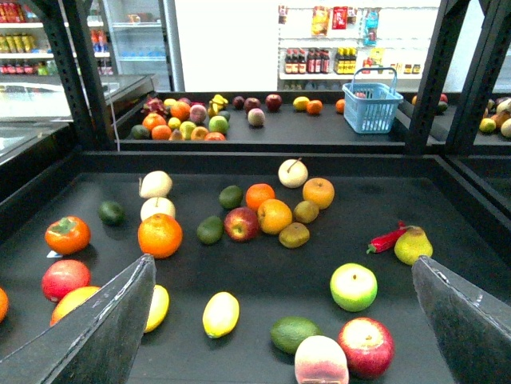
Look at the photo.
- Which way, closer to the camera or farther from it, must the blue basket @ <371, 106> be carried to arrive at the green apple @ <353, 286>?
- closer
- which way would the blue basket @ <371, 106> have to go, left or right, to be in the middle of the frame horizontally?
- left
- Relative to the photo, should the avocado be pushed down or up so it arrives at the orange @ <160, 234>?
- up
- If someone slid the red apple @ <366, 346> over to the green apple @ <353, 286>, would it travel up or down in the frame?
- up
